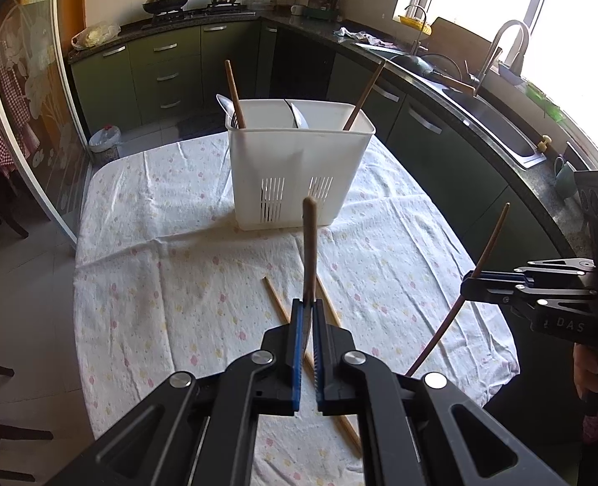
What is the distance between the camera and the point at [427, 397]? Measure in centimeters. 5.8 centimeters
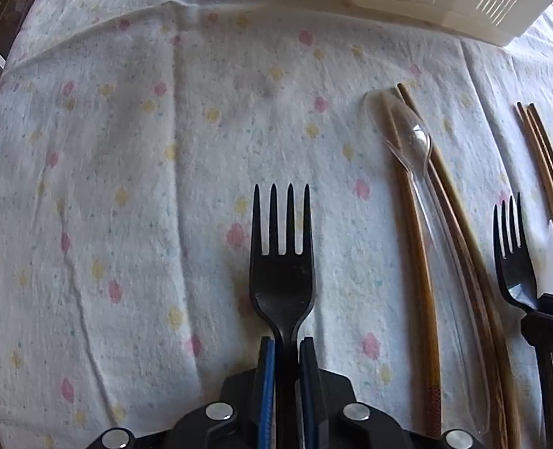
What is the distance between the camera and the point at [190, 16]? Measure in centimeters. 17.6 centimeters
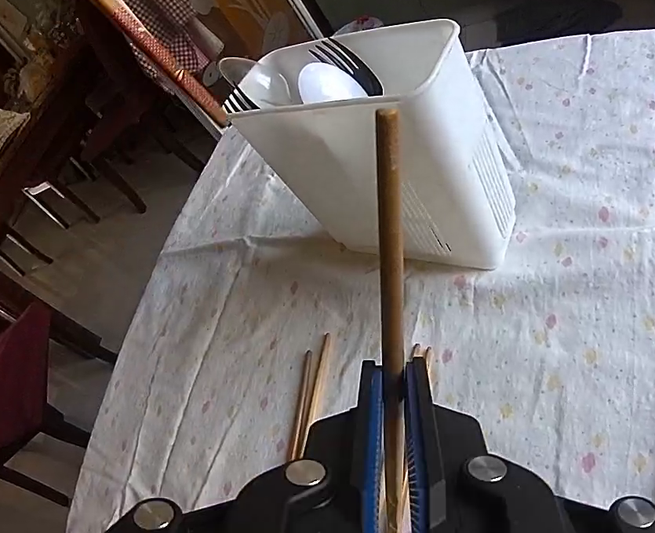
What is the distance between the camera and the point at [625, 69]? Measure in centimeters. 34.2 centimeters
